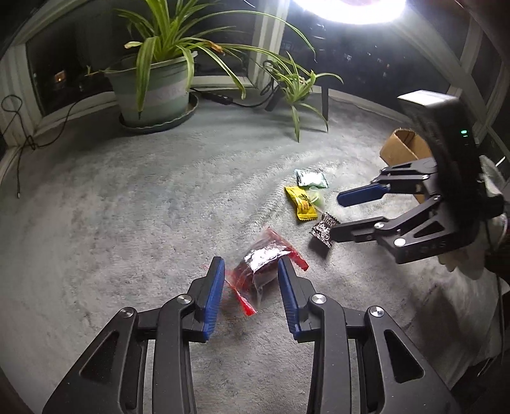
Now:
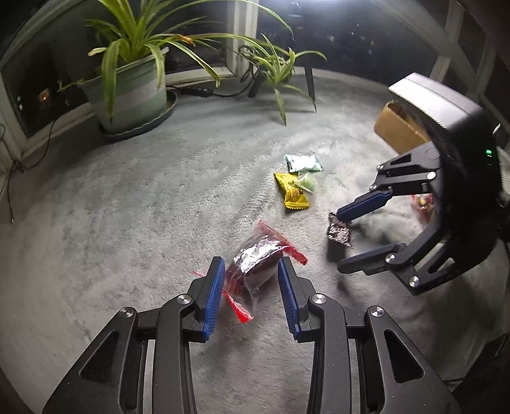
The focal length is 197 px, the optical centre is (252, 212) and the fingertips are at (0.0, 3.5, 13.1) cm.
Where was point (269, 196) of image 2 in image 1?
[278, 206]
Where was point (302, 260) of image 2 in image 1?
[304, 266]
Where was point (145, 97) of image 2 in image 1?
[170, 96]
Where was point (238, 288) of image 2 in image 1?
[246, 284]
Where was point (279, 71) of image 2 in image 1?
[298, 89]
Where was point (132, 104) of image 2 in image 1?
[158, 102]
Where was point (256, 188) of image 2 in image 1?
[267, 197]
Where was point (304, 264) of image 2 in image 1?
[305, 270]
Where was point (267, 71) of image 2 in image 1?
[287, 87]
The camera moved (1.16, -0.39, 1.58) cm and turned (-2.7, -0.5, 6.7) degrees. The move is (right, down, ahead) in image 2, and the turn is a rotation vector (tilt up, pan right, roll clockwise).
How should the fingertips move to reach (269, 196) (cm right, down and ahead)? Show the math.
In image 1: (278, 206)
Lens distortion: small
Corrected for the turn = (278, 206) rotated by (2.7, 0.5, -6.7) degrees = (278, 194)
Shift in x = 278 - 269 = 9 px, too small to triangulate
Depth by eye ≈ 19.5 cm
Right of the camera = (x - centre x) * depth / focal length = (269 - 252) * 19.5 / 197 = 1.7 cm
Down from the camera = (y - centre y) * depth / focal length = (196 - 212) * 19.5 / 197 = -1.6 cm
Offset = (right, down, depth) - fingertips = (1.7, -1.6, 19.5) - (0.0, 3.5, 13.1) = (1.7, -5.1, 6.4) cm
Between the fingers? no
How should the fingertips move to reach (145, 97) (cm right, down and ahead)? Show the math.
In image 1: (170, 96)
Lens distortion: too large to triangulate
Depth by eye ≈ 20.6 cm
Right of the camera ≈ -14.7 cm
Down from the camera ≈ -15.7 cm
Offset = (right, down, depth) - fingertips = (-14.7, -15.7, 20.6) - (0.0, 3.5, 13.1) = (-14.7, -19.2, 7.5) cm
Between the fingers? no
